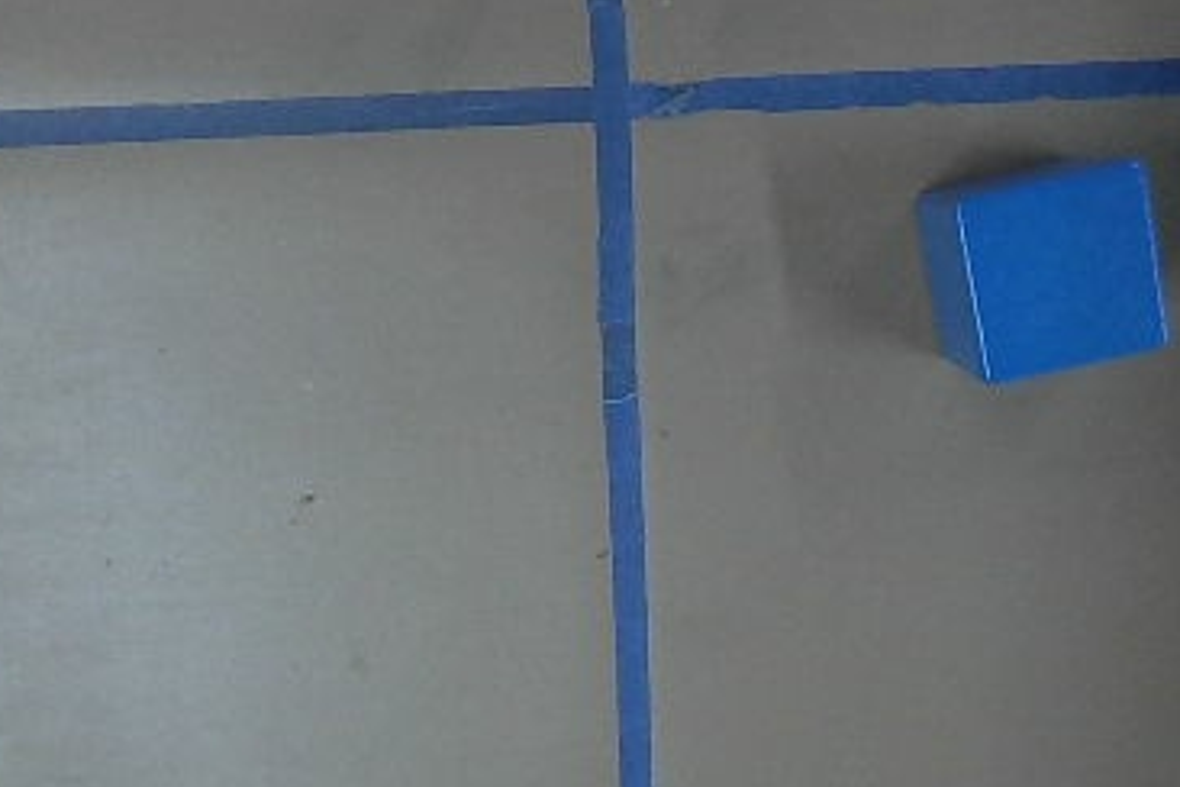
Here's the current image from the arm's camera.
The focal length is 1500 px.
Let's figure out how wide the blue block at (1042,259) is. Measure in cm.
6 centimeters.

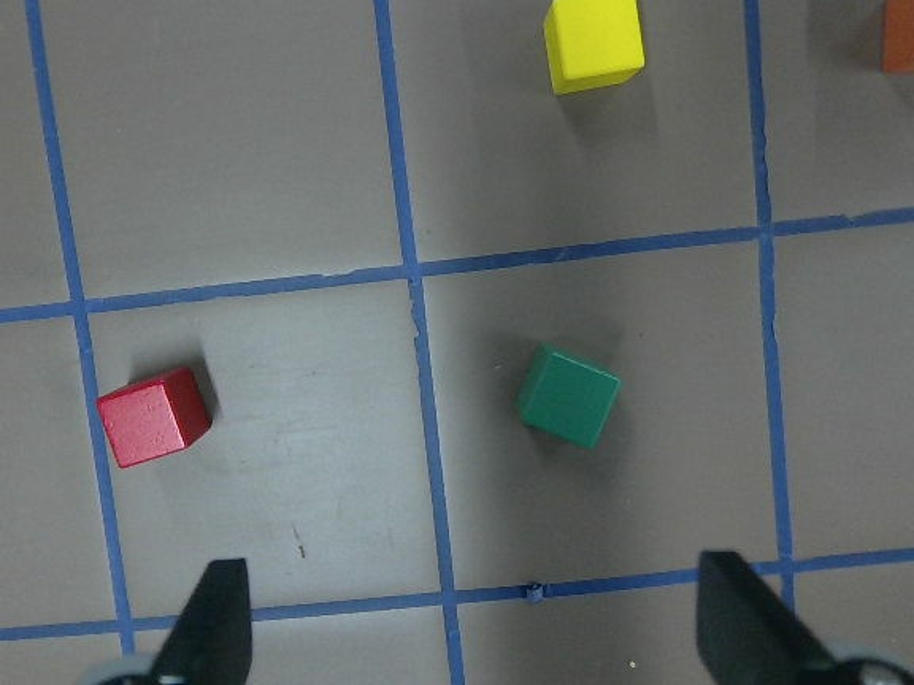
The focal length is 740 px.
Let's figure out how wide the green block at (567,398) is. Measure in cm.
6 centimeters.

